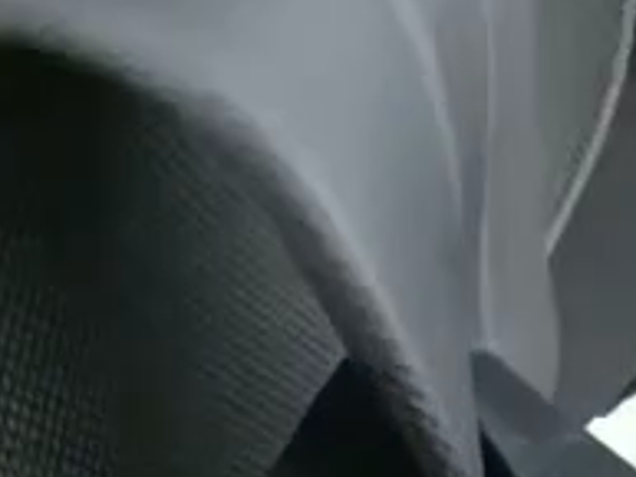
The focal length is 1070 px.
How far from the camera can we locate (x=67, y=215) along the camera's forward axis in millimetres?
135

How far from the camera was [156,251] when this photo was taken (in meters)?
0.138

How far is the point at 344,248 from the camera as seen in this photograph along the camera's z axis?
0.253ft

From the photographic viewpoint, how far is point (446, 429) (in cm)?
8.2

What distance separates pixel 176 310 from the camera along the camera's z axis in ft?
0.457

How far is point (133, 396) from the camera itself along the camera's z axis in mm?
139

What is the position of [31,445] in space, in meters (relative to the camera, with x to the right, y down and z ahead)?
(-0.036, 0.026, 0.136)

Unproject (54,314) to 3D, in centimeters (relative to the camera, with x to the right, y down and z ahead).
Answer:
(-3.3, 1.0, 13.6)

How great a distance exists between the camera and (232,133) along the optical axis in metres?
0.076

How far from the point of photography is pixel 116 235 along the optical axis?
0.449 ft

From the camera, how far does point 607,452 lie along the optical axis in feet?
0.265

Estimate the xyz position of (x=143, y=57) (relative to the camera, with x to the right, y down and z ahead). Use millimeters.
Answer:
(-13, -13, 78)
